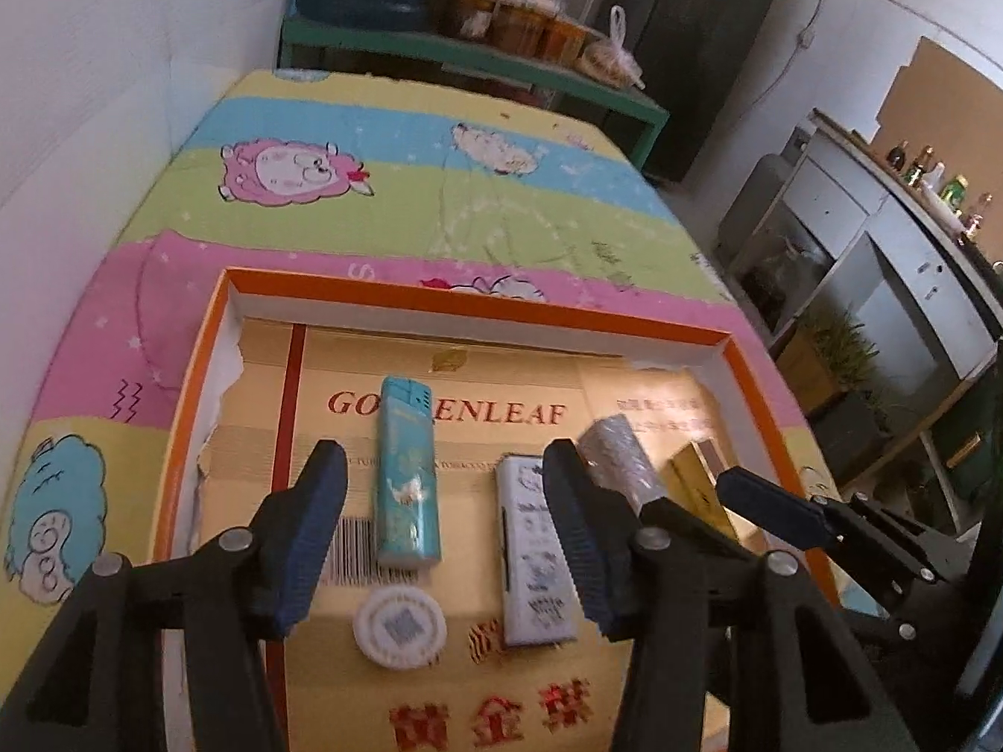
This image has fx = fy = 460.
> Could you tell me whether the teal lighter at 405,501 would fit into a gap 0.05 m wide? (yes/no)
yes
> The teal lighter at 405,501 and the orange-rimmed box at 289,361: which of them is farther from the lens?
orange-rimmed box
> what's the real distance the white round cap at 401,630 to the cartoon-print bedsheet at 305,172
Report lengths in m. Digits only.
0.306
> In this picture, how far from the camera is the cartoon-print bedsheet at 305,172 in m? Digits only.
0.320
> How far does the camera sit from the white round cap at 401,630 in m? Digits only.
0.123
